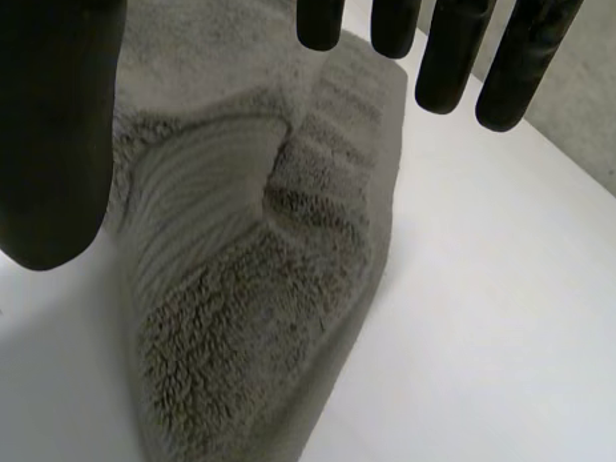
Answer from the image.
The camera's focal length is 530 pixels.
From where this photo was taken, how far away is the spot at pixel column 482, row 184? about 385 millimetres
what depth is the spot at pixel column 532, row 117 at about 615 millimetres
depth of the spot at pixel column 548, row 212 about 423 millimetres
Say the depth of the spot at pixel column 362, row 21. about 554 millimetres
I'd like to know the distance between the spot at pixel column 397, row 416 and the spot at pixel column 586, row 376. about 143 millimetres
